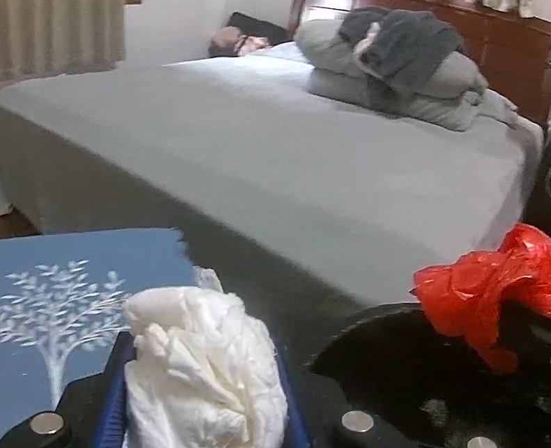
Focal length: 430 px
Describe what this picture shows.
A gripper holds a crumpled white wad near a round black container and a crumpled red item, with a grey-covered bed and piled bedding behind.
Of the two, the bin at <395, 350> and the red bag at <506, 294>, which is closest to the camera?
Going with the red bag.
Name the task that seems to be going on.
Putting trash into a bin
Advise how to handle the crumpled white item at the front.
Hold it with a light, steady grip so it doesn't tear or slip out.
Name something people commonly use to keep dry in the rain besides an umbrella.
A raincoat
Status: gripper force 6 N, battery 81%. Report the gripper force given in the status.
The gripper force is 6 N.
